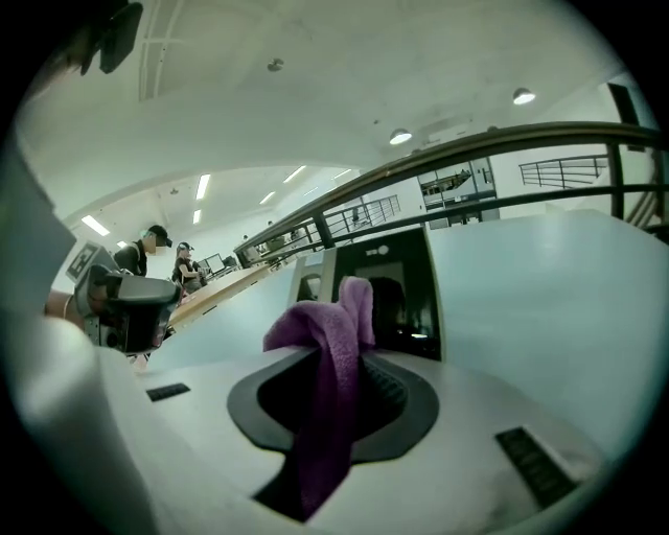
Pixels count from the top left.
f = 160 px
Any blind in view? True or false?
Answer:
false
